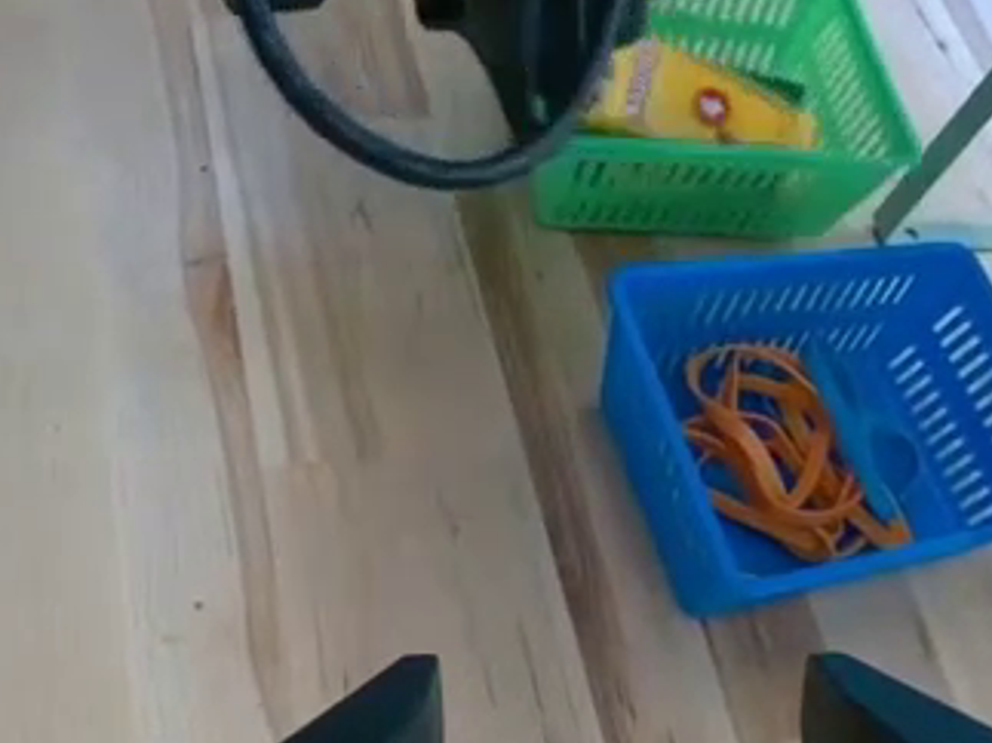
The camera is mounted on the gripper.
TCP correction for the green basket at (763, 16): right by 0.083 m, up by 0.109 m
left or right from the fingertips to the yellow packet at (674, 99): right
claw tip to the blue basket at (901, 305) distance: 0.314 m
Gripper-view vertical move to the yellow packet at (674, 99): up
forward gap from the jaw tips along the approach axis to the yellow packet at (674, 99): 0.322 m
